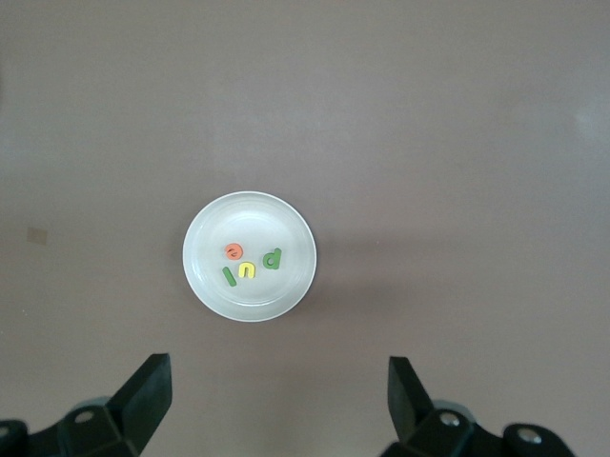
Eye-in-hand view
**please estimate depth for the spot at 381,347
I need it in millimetres. Format: JSON**
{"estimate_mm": 593}

**Which is further into the scene, the spot at 396,166 or the spot at 77,423? Format: JSON**
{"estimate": "spot at 396,166"}

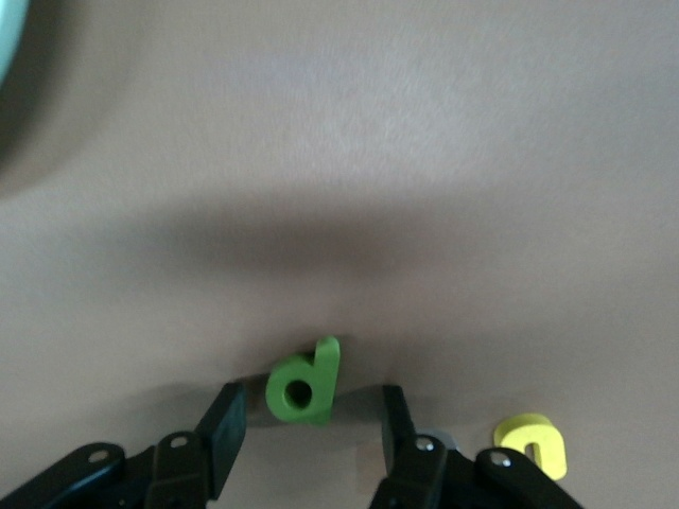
**please estimate depth for the spot at 454,417
I need it in millimetres. Format: JSON**
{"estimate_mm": 158}

**Which is further into the scene, the spot at 201,483 or the spot at 210,455? Format: JSON**
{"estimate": "spot at 210,455"}

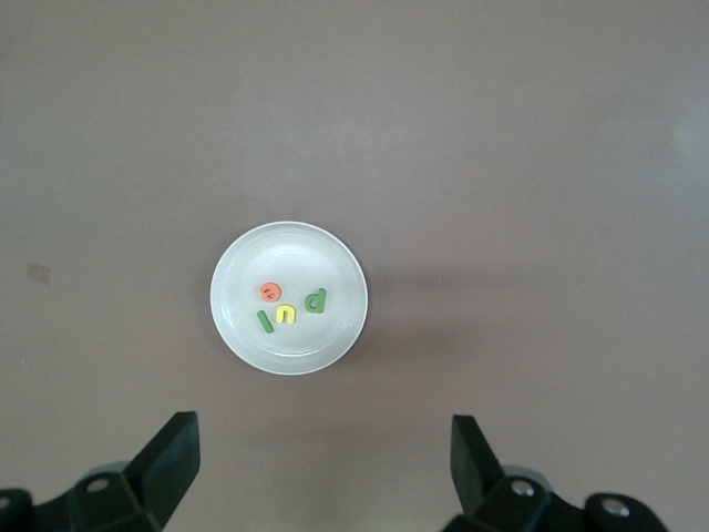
**please estimate depth for the spot at 184,133
I need it in millimetres. Format: JSON**
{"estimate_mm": 534}

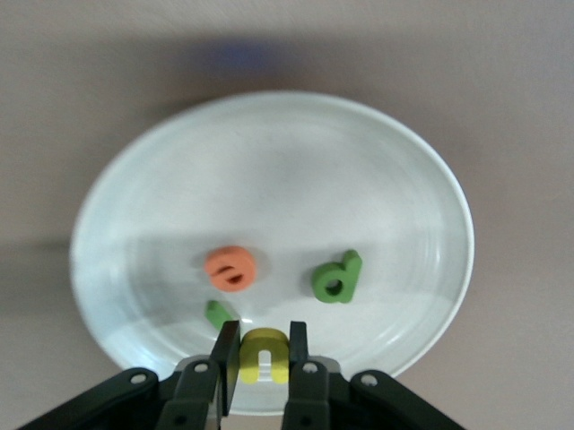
**please estimate depth for the spot at 35,169
I need it in millimetres. Format: JSON**
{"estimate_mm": 163}

